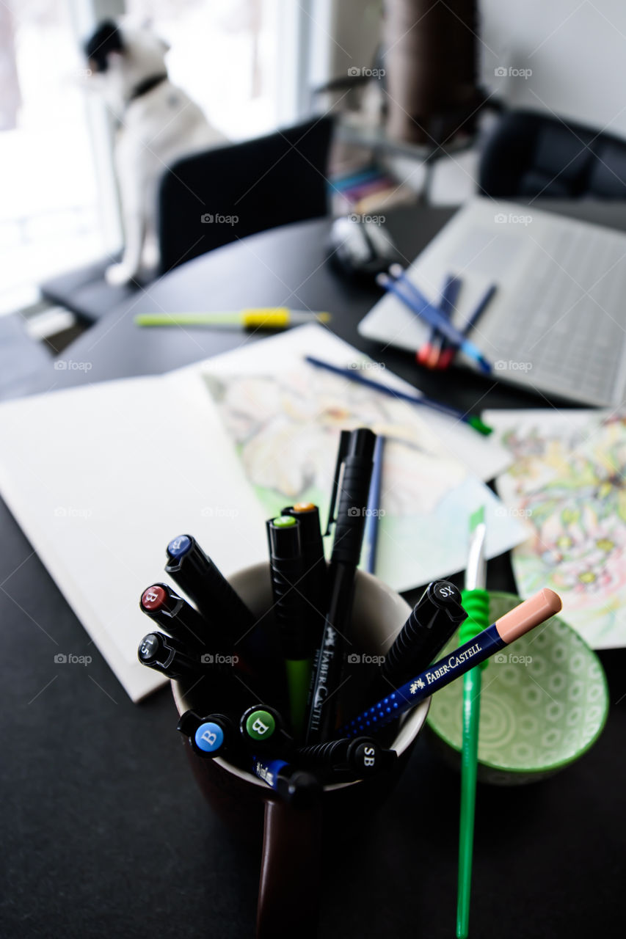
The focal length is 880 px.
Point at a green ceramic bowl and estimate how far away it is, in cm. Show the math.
Position in the image: (528, 704)
Edges: (457, 766), (590, 650)
Apparent span = sqrt((590 - 457)^2 + (766 - 650)^2) = 176 px
Real span ≈ 10.5 cm
Depth = focal length * real span / apparent span = 880 * 10.5 / 176 = 52.5 cm
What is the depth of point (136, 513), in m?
0.62
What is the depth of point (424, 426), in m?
0.71
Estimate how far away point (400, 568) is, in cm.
60.2
